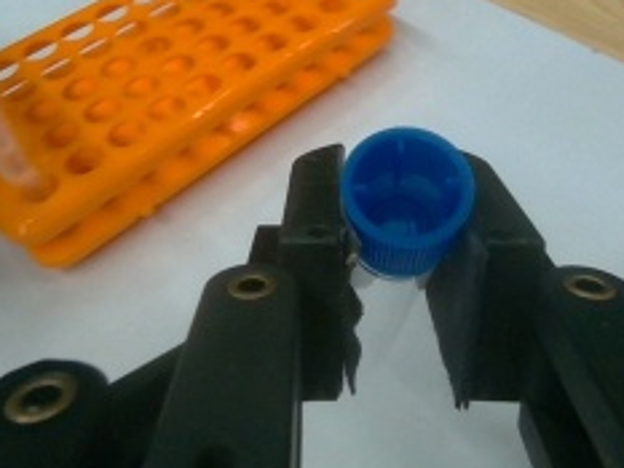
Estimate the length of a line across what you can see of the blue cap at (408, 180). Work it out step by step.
Actual size ≈ 2.2 cm
Endpoints: (408, 129), (408, 276)
Size in the image = 276 − 129 = 147 px
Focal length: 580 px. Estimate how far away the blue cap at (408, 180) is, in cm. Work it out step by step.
Depth = focal length × actual size ÷ size in the image = 580 × 2.2 ÷ 147 = 8.7 cm
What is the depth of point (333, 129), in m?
0.330
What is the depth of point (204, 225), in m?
0.292
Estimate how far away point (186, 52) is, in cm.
30.5
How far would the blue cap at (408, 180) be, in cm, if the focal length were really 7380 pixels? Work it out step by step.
Depth = focal length × actual size ÷ size in the image = 7380 × 2.2 ÷ 147 = 110.4 cm
